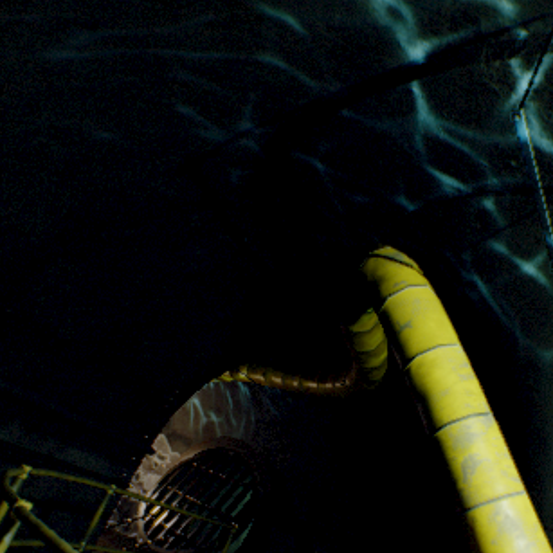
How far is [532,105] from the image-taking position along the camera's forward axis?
276cm

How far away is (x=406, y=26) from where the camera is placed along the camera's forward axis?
2862mm

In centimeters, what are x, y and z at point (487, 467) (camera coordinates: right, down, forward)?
(117, 107, 295)

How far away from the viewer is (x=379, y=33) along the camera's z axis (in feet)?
9.74

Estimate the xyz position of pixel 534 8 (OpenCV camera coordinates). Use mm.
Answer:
(1057, -1048, 2487)

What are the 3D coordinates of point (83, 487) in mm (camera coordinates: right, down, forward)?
(-2104, 2365, 6270)

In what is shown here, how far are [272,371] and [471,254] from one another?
5.88 m

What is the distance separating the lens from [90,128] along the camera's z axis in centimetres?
414

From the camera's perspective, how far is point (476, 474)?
2947 mm

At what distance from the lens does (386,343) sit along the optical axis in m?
6.15

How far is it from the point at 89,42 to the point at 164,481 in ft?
34.3

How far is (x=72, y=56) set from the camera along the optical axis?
3.36 meters

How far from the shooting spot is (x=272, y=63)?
3.44 m

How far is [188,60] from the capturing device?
11.5 ft
